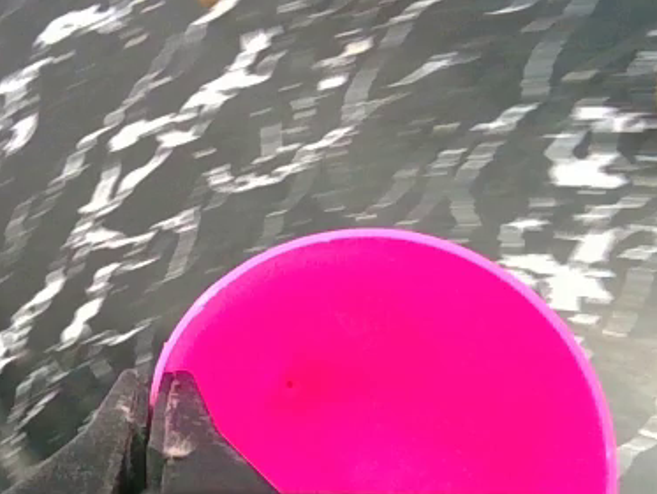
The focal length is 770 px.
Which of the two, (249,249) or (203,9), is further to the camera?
(203,9)

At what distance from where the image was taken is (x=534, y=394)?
0.546 ft

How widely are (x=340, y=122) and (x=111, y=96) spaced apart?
156mm

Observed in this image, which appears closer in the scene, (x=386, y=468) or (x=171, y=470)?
(x=171, y=470)

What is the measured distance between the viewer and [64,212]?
0.469 metres

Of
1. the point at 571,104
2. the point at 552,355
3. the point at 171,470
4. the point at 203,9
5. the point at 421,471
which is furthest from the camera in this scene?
the point at 203,9

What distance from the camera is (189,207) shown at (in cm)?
44.1

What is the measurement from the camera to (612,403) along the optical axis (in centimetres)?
35.0

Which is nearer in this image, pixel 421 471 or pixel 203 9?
pixel 421 471

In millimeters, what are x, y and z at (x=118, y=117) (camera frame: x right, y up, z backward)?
(-132, 82, -472)

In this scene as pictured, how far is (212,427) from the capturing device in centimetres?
10.7

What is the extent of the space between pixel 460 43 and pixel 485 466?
28.2 centimetres

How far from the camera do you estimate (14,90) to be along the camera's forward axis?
19.95 inches

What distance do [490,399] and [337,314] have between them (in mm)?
39

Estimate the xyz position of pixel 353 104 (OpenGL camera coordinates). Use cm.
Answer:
(1.1, 7.5, -42.3)

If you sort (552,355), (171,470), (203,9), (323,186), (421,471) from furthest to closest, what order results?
(203,9)
(323,186)
(421,471)
(552,355)
(171,470)

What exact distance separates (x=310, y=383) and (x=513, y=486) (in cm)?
5.1

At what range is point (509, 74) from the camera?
0.400m

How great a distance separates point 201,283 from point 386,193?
4.44 inches

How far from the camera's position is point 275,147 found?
1.417 ft

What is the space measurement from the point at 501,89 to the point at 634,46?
0.195 ft

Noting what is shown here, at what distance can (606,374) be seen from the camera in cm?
35.4

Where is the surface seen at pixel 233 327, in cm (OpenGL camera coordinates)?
(-2.2, -1.8, -17.1)
